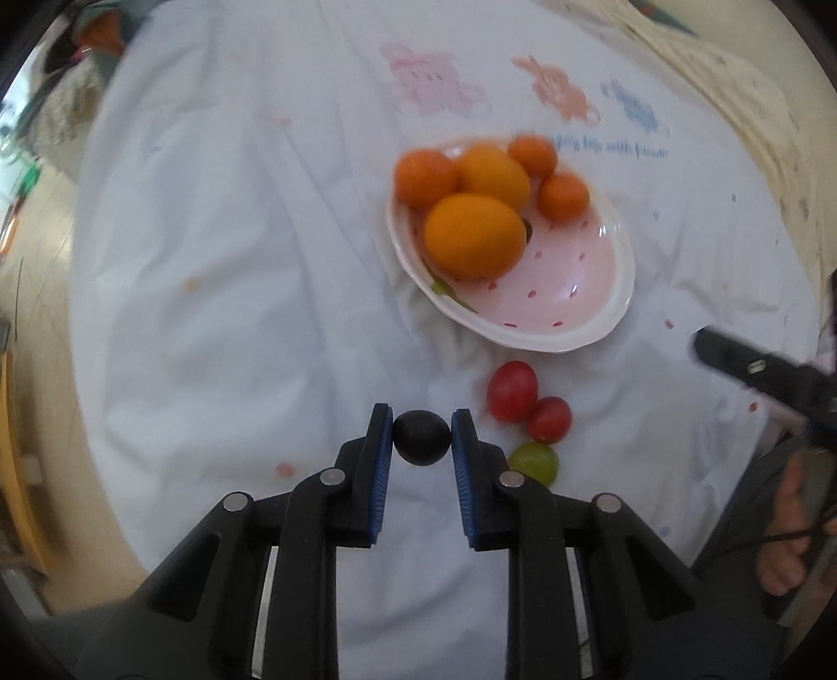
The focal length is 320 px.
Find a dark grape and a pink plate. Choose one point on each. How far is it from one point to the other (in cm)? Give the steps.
Dark grape: pixel (421, 438), depth ≈ 11.5 cm
Pink plate: pixel (565, 293), depth ≈ 23.1 cm
Difference in the image plane ≈ 13.3 cm
Depth difference = 23.1 − 11.5 = 11.6 cm
Distance = √(difference in the image plane² + depth difference²) = √(13.3² + 11.6²) = 17.6 cm
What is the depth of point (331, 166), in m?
0.219
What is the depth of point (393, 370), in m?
0.189
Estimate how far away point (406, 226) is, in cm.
20.8
